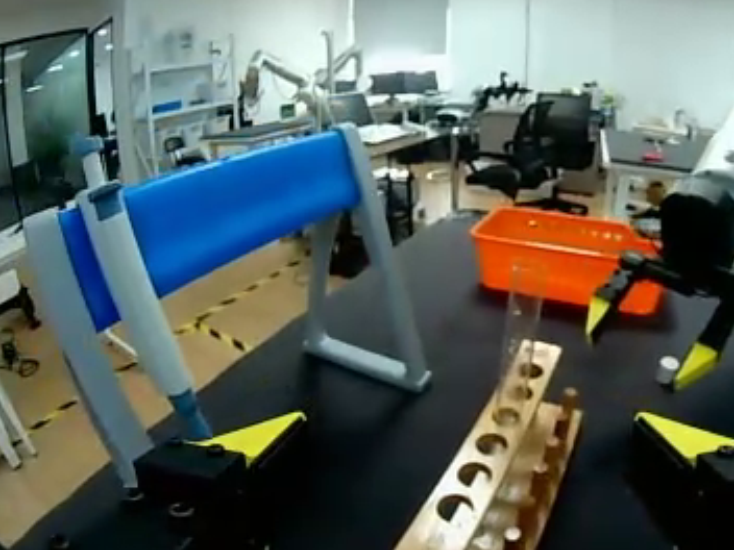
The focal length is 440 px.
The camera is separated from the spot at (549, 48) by 4.4 metres.
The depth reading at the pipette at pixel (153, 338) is 0.2 metres.
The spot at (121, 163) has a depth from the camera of 4.3 metres.
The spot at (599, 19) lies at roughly 3.9 metres from the camera.
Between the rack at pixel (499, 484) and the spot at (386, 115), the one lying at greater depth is the spot at (386, 115).
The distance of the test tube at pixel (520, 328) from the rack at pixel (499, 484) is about 0.1 metres.
